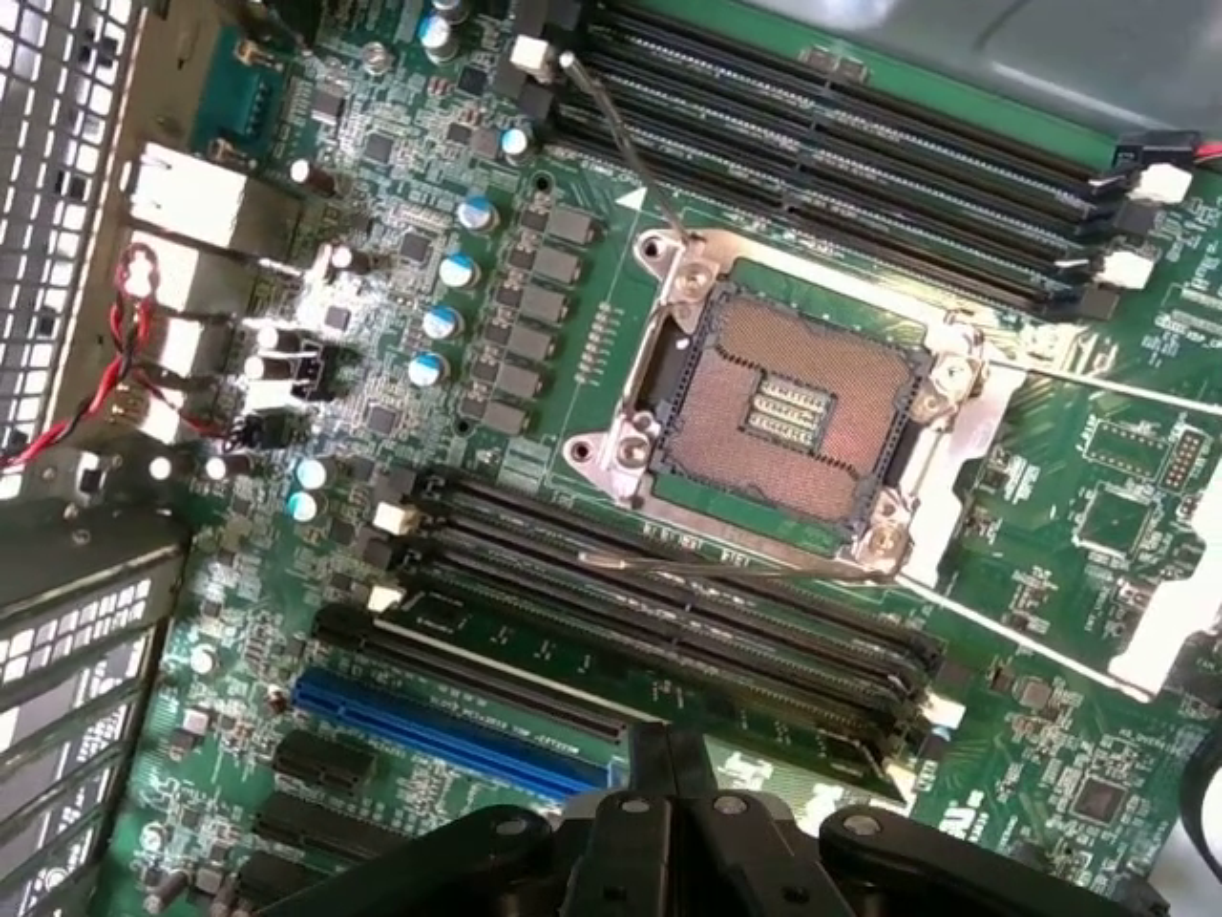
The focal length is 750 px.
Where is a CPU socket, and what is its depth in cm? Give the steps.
Pixel: (833, 428)
Opposite edges: (638, 358), (958, 471)
Span in pixels = sqrt((958 - 638)^2 + (471 - 358)^2) = 339 px
True span ≈ 8.5 cm
Depth = focal length * true span / span in pixels = 750 * 8.5 / 339 = 18.8 cm
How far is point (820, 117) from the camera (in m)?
0.185
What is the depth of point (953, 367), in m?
0.189
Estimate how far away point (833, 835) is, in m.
0.098
